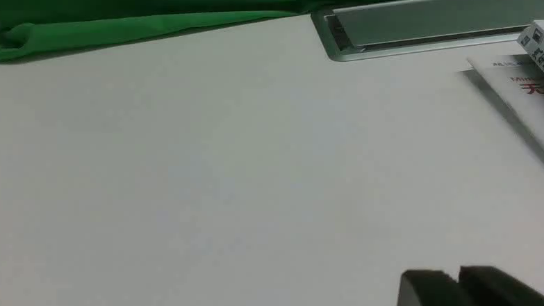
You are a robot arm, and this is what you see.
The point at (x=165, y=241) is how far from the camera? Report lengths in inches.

approximately 14.2 in

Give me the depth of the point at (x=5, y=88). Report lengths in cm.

approximately 54.8 cm

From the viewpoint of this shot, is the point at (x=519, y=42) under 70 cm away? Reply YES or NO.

YES

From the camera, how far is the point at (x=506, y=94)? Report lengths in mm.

approximately 454 mm

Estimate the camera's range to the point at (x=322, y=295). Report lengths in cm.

approximately 32.0 cm

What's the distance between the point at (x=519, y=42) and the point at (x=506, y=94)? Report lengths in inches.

approximately 2.1 in

